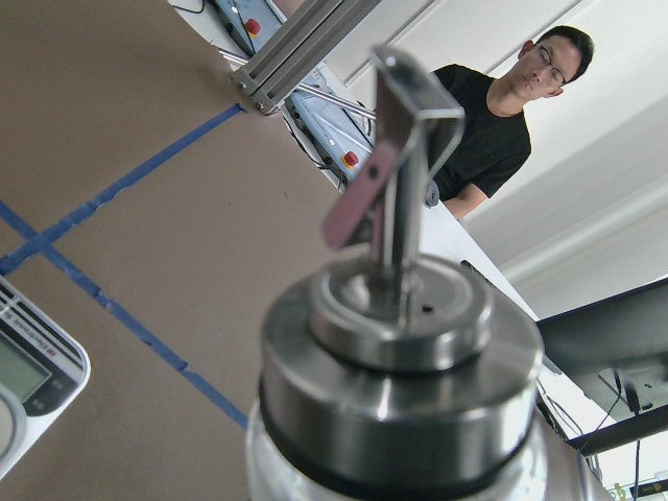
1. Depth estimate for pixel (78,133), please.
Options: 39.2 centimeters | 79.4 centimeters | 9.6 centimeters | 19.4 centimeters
39.2 centimeters
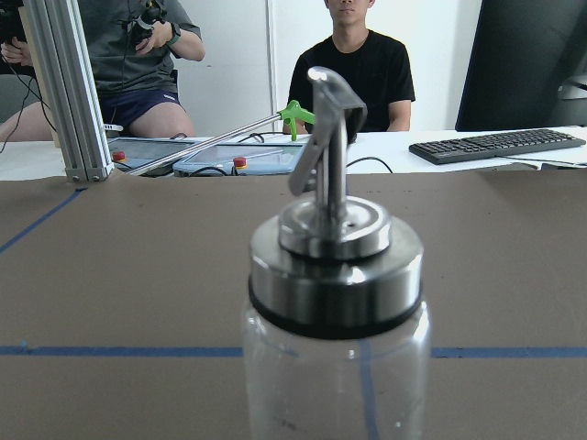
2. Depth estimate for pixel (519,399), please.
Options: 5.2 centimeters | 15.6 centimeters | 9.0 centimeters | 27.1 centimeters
27.1 centimeters
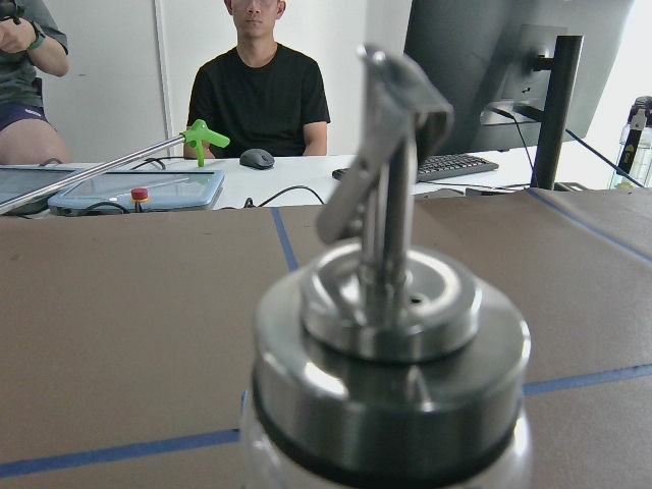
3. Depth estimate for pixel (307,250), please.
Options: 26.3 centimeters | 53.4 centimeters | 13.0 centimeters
53.4 centimeters
